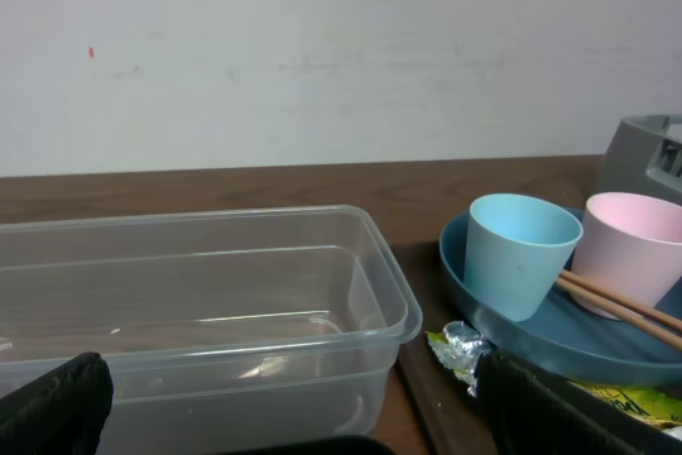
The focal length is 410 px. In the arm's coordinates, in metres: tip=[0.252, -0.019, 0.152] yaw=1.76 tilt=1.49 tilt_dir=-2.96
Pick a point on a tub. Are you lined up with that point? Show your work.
Tub: at (137, 303)
Spot straight below the gripper: below the picture
Gap right in the picture ~ -0.119 m
Gap up in the picture ~ 0.182 m
Picture right, in the arm's axes = (cos(yaw), sin(yaw)) = (cos(1.76), sin(1.76)) = (-0.188, 0.982)
Picture up, in the arm's axes = (-sin(yaw), cos(yaw)) = (-0.982, -0.188)
Move = gap right * picture right + gap up * picture up = -0.119 * (-0.188, 0.982) + 0.182 * (-0.982, -0.188) = (-0.156, -0.151) m
Target = tip + move = (0.252, -0.019) + (-0.156, -0.151) = (0.096, -0.170) m
Length of the move = sqrt((-0.156)**2 + (-0.151)**2) = 0.217 m
Lined up (within 0.02 m)? 0.217 >= 0.02, so no
